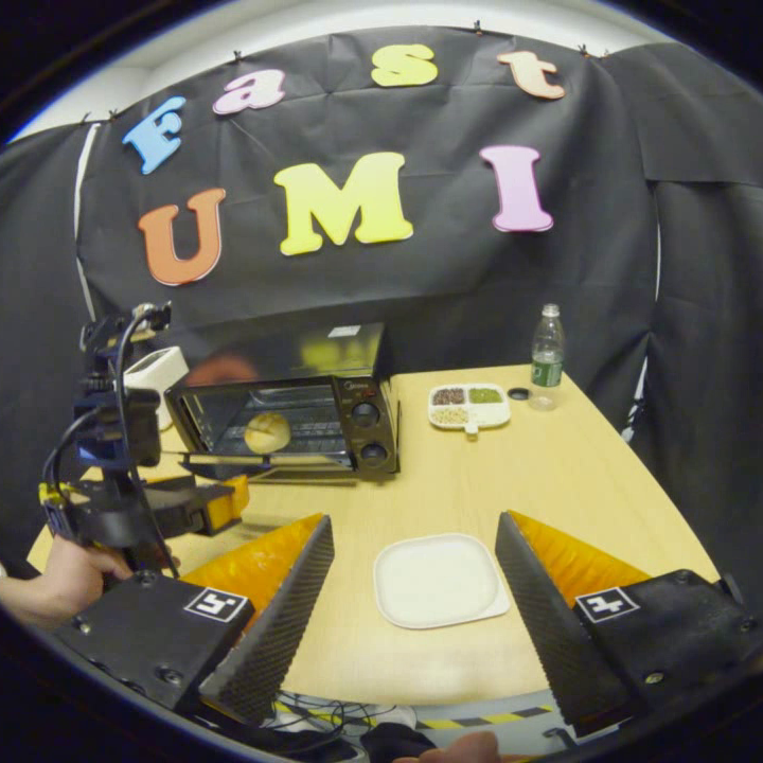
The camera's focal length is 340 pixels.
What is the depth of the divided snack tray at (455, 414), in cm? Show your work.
Real size: about 15.2 cm
Edges: (427, 409), (509, 409)
Apparent size = 509 - 427 = 82 px
Depth = focal length * real size / apparent size = 340 * 15.2 / 82 = 63.0 cm
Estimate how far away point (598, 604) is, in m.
0.062
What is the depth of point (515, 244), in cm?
79.6
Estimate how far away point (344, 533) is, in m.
0.402
